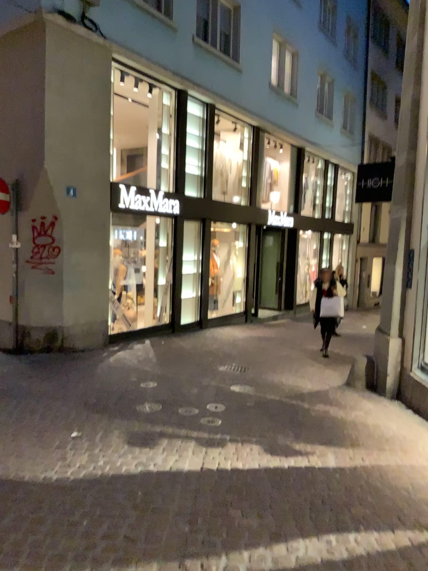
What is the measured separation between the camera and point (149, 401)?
4.97 metres

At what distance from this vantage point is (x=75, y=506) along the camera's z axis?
2791 millimetres

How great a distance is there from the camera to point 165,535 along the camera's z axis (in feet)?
8.28

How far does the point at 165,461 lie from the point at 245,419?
123 centimetres

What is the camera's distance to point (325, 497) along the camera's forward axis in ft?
9.93

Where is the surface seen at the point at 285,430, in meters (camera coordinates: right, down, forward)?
(0.65, 1.35, 4.25)

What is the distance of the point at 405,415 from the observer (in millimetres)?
4859

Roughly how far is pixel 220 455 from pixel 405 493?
132cm

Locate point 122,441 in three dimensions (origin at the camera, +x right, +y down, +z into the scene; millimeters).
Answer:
(-735, 1317, 3855)

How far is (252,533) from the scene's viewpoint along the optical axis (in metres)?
2.59

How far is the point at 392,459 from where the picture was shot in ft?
12.0

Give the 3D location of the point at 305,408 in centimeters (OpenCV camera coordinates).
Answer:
(96, 134, 494)

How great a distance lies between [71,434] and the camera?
155 inches

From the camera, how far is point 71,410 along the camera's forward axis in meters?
4.55
